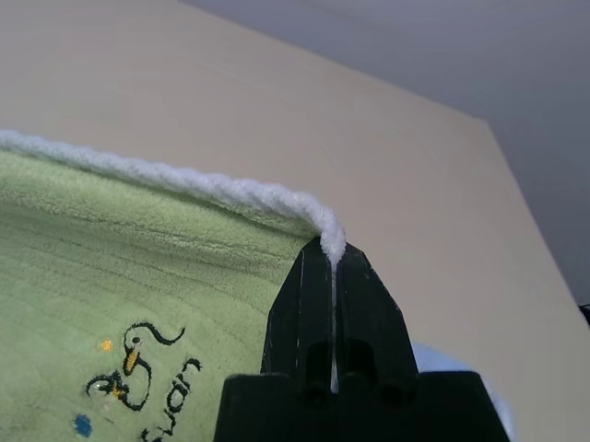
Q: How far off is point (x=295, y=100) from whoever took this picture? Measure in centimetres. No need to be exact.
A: Somewhere near 63cm.
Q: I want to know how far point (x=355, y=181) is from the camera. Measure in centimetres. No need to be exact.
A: Roughly 49cm.
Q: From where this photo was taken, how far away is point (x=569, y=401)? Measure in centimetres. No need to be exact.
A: The camera is 33cm from point (x=569, y=401).
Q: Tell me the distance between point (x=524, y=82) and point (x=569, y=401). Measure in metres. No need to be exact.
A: About 1.01m, straight-line.
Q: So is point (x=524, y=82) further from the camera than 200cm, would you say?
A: Nope
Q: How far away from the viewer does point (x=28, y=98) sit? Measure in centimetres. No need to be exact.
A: Somewhere near 40cm.
